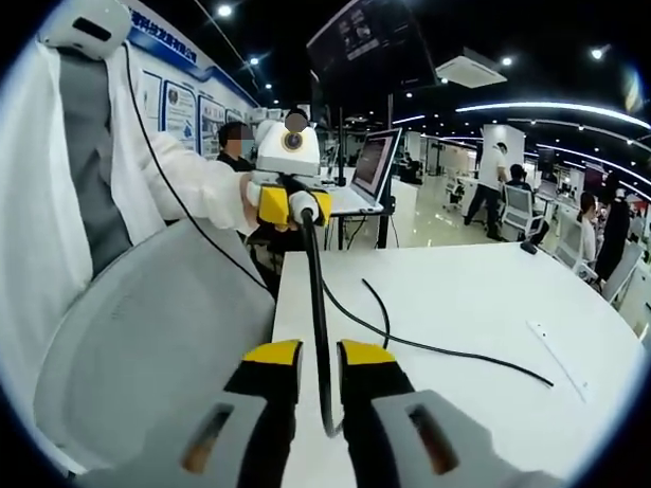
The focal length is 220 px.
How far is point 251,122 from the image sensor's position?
3313 millimetres

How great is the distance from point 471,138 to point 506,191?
3.156 m

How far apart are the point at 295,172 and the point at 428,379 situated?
36.0 cm

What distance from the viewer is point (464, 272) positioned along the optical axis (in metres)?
0.572

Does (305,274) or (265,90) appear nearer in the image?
(305,274)

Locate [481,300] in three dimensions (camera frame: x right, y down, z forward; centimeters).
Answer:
(39.2, 14.2, 44.9)

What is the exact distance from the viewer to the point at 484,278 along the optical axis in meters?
0.535

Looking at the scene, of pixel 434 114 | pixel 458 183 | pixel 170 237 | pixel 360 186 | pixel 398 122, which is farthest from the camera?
pixel 398 122

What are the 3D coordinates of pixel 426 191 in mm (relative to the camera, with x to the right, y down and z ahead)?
(2335, -1222, 4702)

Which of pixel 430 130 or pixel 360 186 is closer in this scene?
pixel 360 186

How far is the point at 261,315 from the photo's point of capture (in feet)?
1.328

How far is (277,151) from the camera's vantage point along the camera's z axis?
23.1cm

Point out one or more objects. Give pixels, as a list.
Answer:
- gland (303,206)
- cable (320,306)

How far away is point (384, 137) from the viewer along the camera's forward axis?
0.635 m

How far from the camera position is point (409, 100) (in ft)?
12.696

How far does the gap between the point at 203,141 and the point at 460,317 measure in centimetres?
265.1

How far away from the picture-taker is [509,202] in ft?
6.707

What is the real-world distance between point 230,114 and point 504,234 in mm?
4366
